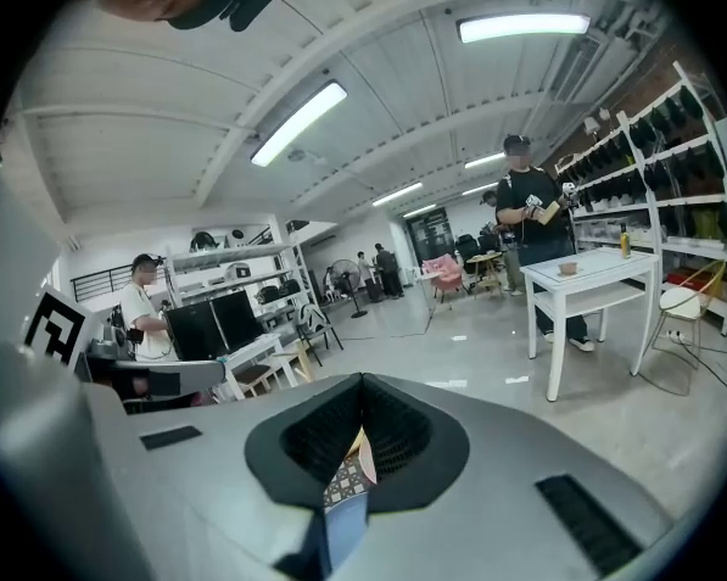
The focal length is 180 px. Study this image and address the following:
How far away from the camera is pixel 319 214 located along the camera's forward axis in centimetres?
430.1

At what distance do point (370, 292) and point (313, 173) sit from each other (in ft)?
11.15

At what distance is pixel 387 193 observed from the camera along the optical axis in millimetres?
4478

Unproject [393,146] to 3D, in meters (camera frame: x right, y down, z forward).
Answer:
(0.457, -2.173, 2.332)

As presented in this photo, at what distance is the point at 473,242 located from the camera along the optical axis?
3.38 m

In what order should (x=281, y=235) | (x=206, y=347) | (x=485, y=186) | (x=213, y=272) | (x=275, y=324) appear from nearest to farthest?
(x=206, y=347)
(x=275, y=324)
(x=281, y=235)
(x=485, y=186)
(x=213, y=272)

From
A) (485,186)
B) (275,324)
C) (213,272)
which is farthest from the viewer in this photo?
(213,272)

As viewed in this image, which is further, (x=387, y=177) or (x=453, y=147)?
(x=387, y=177)

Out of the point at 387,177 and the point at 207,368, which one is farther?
the point at 387,177

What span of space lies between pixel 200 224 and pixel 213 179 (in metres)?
0.97

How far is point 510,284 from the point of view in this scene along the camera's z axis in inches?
101.48

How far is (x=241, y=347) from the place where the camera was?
141.4 centimetres

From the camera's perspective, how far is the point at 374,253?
5.19m

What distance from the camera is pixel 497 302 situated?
2441 millimetres

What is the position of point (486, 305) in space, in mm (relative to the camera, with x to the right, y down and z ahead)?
(1888, 233, 2516)

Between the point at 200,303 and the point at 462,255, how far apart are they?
4.02 m

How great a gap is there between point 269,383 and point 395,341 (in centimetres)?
177.1

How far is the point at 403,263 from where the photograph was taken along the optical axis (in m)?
5.24

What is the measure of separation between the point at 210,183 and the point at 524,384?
368.4 cm

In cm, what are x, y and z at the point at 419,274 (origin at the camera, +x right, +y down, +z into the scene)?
(89.5, -25.2, 286.0)

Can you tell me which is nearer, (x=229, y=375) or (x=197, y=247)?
(x=229, y=375)

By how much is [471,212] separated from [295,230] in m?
5.46

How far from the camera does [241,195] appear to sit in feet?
8.16
